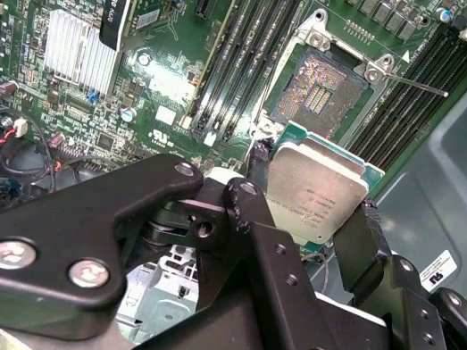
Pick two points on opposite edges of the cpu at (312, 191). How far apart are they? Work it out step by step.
Real span ~ 4.2 cm
Endpoints: (268, 166), (351, 213)
Span in the image = sqrt((351 - 268)**2 + (213 - 166)**2) = 95 px
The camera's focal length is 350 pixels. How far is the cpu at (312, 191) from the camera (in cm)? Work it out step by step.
Distance from the camera = focal length * real span / span in the image = 350 * 4.2 / 95 = 15.5 cm
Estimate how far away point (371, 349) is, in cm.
8.4
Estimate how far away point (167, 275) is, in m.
0.268
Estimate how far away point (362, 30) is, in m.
0.234
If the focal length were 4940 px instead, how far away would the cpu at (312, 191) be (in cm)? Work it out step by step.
Distance from the camera = focal length * real span / span in the image = 4940 * 4.2 / 95 = 218.4 cm
